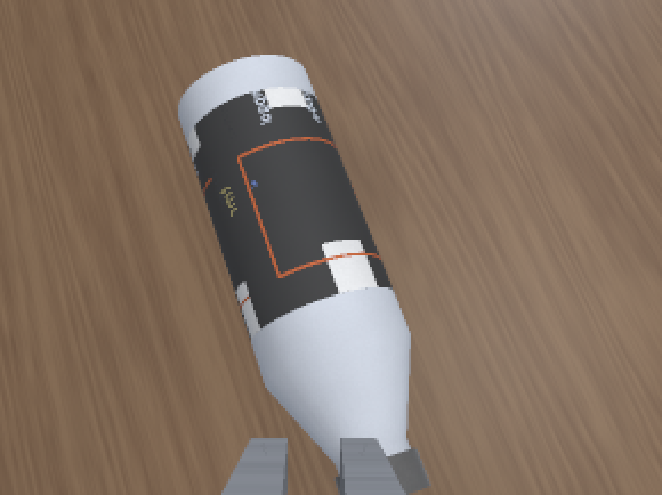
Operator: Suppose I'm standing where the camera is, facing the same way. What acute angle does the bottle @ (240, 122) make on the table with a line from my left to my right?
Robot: 70°
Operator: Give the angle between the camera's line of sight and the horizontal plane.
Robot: 72°
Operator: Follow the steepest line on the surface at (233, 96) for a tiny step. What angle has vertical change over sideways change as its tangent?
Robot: 7°
